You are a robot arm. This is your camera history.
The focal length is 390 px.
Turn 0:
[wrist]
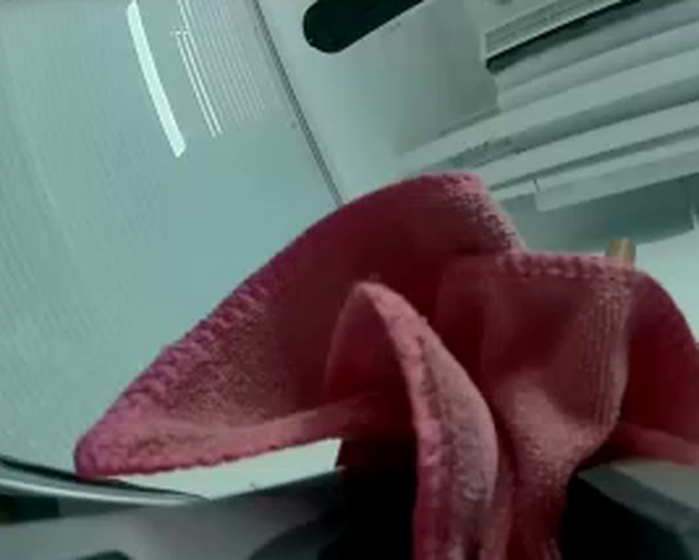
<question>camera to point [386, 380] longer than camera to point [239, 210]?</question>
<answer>No.</answer>
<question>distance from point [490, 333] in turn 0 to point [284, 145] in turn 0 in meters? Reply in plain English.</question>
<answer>About 1.307 metres apart.</answer>
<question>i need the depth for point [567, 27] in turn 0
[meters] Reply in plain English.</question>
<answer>The depth is 0.992 metres.</answer>
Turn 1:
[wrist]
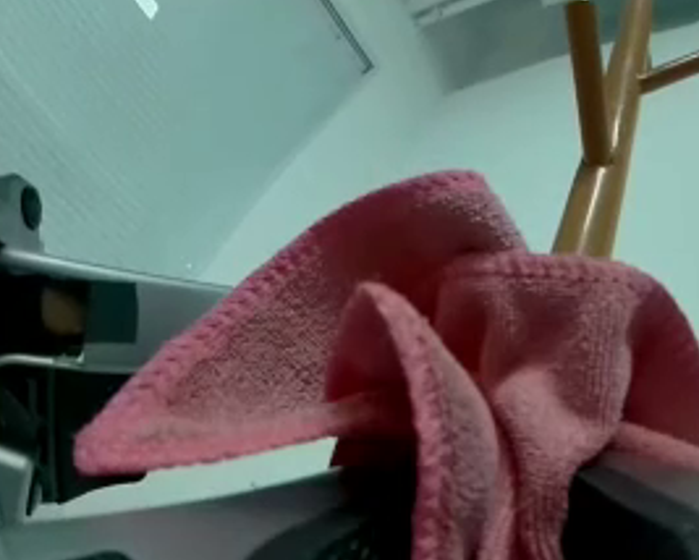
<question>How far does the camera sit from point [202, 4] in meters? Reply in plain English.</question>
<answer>About 1.009 metres.</answer>
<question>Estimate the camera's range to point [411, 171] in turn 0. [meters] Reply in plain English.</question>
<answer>1.531 metres.</answer>
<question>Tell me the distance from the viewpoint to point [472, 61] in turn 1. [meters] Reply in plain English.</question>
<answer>The camera is 1.516 metres from point [472, 61] in turn 1.</answer>
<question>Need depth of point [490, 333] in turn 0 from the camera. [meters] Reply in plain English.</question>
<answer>Close to 0.089 metres.</answer>
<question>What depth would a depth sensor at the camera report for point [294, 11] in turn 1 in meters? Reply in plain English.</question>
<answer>The depth is 1.132 metres.</answer>
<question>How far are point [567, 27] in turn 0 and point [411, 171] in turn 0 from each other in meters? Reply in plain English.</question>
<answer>The distance is about 0.785 metres.</answer>
